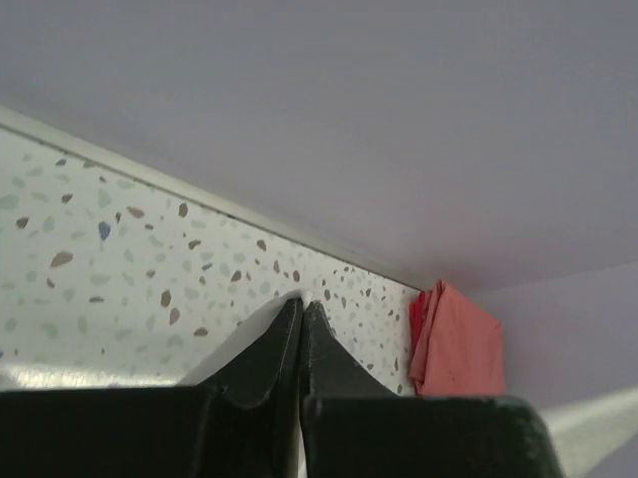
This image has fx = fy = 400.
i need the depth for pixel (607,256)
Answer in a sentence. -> The camera's distance to pixel (607,256) comes out to 75.1 cm.
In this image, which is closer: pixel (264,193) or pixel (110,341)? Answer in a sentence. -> Depth-wise, of pixel (264,193) and pixel (110,341), the nearer is pixel (110,341).
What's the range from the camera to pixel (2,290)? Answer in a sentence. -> The range from the camera to pixel (2,290) is 36.4 cm.
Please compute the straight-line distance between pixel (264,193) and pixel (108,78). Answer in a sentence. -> Pixel (264,193) and pixel (108,78) are 24.6 cm apart.
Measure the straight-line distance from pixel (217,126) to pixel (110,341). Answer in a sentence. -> From pixel (217,126) to pixel (110,341) it is 25.8 cm.
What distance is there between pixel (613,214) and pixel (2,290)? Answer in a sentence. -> A string stretched from pixel (613,214) to pixel (2,290) would measure 78.7 cm.
